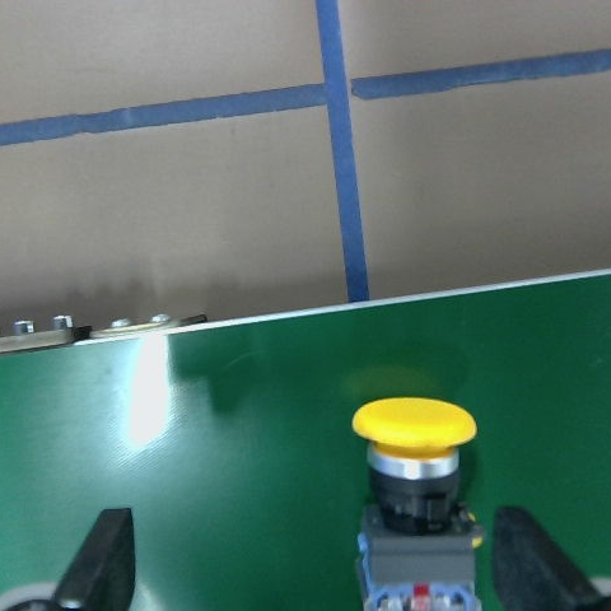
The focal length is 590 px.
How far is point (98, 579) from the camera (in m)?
0.116
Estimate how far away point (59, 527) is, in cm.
21.8
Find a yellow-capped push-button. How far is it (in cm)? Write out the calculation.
Pixel: (410, 427)
Edge pixels: (352, 424), (474, 431)
Size in the image = sqrt((474 - 352)^2 + (431 - 424)^2) = 122 px
Real size: about 4.1 cm
Depth = focal length * real size / size in the image = 590 * 4.1 / 122 = 19.8 cm
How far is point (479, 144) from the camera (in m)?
0.276
